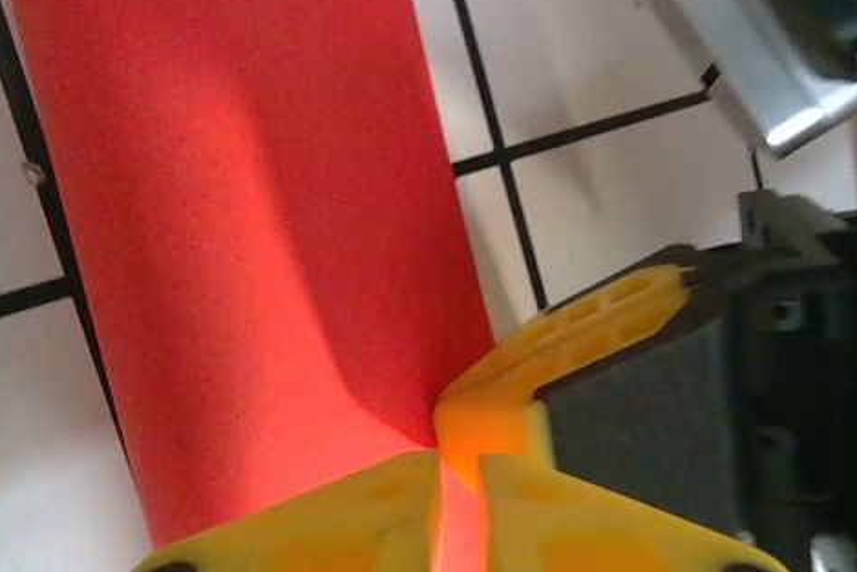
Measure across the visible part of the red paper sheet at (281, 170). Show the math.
Physical size ≈ 8.1 cm
Endpoints: (70, 223), (439, 131)
Apparent size = √((439 - 70)² + (223 - 131)²) = 380 px
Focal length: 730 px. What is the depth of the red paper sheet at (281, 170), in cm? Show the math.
Depth = focal length × physical size / apparent size = 730 × 8.1 / 380 = 15.6 cm
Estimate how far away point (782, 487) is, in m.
0.13
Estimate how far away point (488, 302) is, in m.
0.18
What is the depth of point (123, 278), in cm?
13.4
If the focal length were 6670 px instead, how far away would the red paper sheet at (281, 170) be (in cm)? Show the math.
Depth = focal length × physical size / apparent size = 6670 × 8.1 / 380 = 142.2 cm
